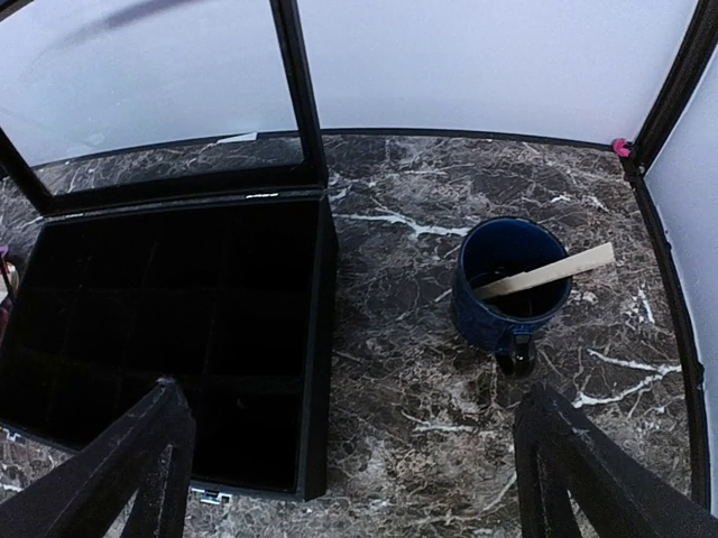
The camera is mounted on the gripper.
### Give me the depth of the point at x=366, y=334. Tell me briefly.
About 33.9 centimeters from the camera.

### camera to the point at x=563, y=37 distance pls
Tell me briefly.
32.9 centimeters, roughly.

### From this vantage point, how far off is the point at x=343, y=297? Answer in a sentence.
It's 35.9 centimeters away.

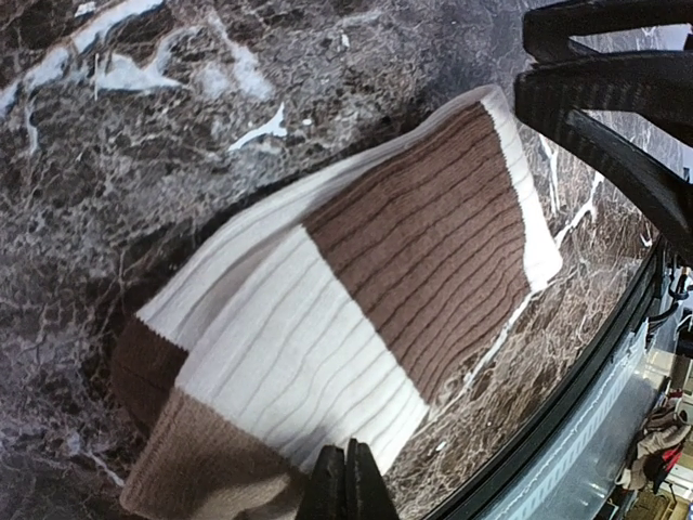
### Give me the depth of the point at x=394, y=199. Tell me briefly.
About 9.6 centimeters from the camera.

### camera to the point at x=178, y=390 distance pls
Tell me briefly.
6.5 centimeters, roughly.

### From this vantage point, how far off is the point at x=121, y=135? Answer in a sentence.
It's 7.1 centimeters away.

